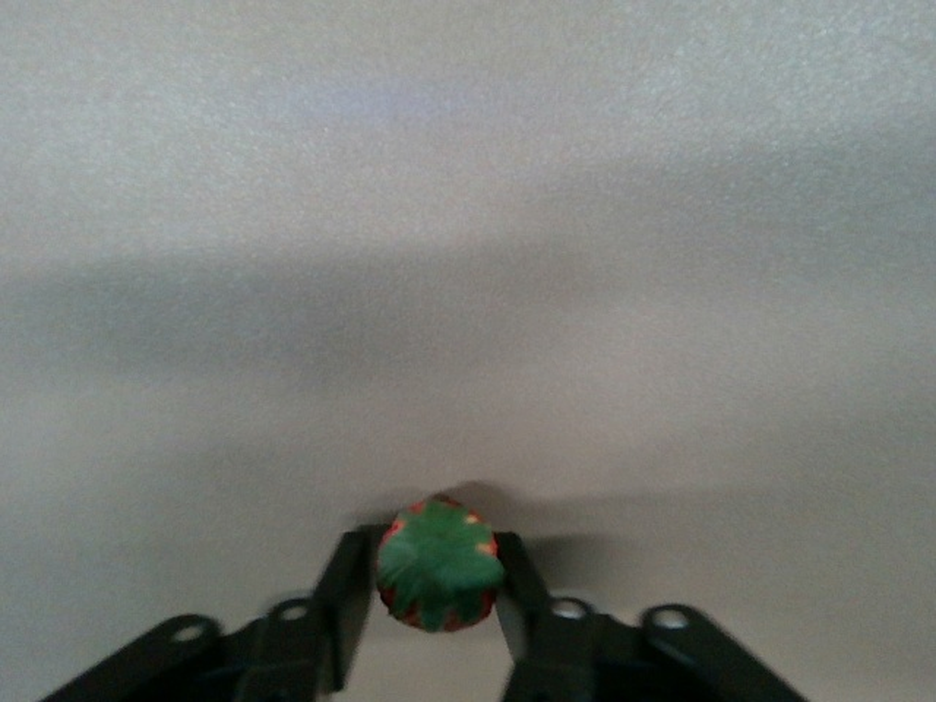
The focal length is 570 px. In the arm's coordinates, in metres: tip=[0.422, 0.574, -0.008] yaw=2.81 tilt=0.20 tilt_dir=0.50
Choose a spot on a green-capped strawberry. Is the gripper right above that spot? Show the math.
Green-capped strawberry: pixel (436, 563)
Going straight down, the gripper lands at: (434, 559)
Error right in the image ~ 0.007 m
Error up in the image ~ 0.019 m
Image right, in the arm's axes = (cos(yaw), sin(yaw)) = (cos(2.81), sin(2.81)) = (-0.946, 0.326)
Image up, in the arm's axes = (-sin(yaw), cos(yaw)) = (-0.326, -0.946)
Move = error right * image right + error up * image up = 0.007 * (-0.946, 0.326) + 0.019 * (-0.326, -0.946) = (-0.013, -0.016) m
New position = tip + move = (0.422, 0.574) + (-0.013, -0.016) = (0.409, 0.558) m
Distance to move = sqrt((-0.013)**2 + (-0.016)**2) = 0.021 m
Lined up (within 0.02 m)? 0.021 >= 0.02, so no
